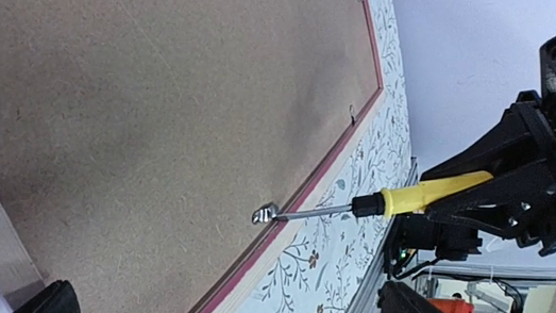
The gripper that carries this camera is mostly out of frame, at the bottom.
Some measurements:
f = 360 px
Euclidean distance to the screwdriver at column 421, row 194 from fingertips	6.1 in
jaw tips to the clip at column 264, row 214 forward along the tool axis	3.9 in
the clip at column 264, row 214 offset left or right of the fingertips	right 0.8 in
